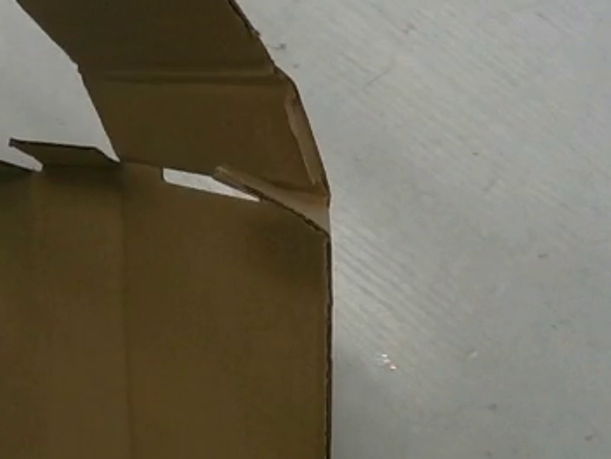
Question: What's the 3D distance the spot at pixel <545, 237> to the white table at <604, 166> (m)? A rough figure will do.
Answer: My estimate is 0.04 m.

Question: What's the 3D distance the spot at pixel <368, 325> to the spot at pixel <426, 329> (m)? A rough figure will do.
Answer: My estimate is 0.02 m.

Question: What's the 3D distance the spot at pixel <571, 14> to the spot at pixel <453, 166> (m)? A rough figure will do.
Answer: My estimate is 0.08 m.

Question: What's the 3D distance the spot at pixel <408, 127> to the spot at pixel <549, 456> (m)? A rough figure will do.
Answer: My estimate is 0.14 m.

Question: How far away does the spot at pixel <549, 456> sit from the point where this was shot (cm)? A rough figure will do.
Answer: Looks like 25 cm.

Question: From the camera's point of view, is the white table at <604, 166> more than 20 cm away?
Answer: Yes.

